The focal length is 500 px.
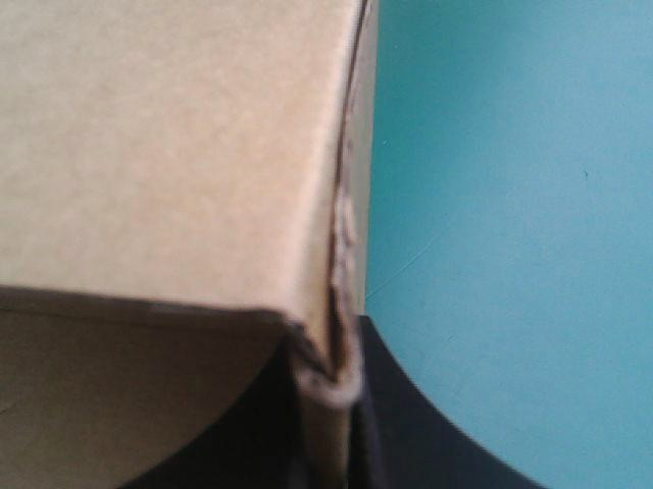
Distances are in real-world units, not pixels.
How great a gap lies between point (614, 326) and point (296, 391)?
0.665 feet

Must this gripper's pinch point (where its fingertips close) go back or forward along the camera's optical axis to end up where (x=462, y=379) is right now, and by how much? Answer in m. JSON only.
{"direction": "forward", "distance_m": 0.108}

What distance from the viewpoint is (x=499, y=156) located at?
0.291m

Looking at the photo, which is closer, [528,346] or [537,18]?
[528,346]

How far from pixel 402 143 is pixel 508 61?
93 millimetres

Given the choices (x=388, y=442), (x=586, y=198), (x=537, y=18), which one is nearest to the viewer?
(x=388, y=442)

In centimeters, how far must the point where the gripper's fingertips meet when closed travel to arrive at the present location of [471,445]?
5.5

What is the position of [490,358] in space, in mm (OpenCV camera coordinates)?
(76, 63, 234)

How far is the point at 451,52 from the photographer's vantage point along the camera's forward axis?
0.340 metres

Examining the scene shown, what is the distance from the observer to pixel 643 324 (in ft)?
0.759

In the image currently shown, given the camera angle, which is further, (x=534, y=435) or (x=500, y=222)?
(x=500, y=222)

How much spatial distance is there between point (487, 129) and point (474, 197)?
4.9 centimetres

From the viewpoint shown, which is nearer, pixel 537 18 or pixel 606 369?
pixel 606 369

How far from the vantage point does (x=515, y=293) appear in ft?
0.814

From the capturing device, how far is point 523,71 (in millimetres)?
322

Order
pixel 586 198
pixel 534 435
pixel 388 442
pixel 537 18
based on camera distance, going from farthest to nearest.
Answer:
pixel 537 18 → pixel 586 198 → pixel 534 435 → pixel 388 442

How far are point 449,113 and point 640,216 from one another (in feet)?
0.389

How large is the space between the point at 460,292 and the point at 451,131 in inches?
4.13

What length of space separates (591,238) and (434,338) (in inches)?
3.77

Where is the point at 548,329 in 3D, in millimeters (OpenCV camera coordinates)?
(104, 51, 237)

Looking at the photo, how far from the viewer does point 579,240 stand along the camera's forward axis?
0.257 m

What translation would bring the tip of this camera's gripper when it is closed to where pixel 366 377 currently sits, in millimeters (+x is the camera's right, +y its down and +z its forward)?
(6, -4, -32)

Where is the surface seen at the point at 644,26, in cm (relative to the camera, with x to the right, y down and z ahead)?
(20.4, -12.4, 32.5)

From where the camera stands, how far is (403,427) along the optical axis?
0.075 meters

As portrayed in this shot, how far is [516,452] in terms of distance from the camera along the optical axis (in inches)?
8.36

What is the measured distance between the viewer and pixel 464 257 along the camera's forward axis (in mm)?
262

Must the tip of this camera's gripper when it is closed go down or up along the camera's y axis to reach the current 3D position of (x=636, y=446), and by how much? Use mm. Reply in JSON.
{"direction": "down", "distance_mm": 60}
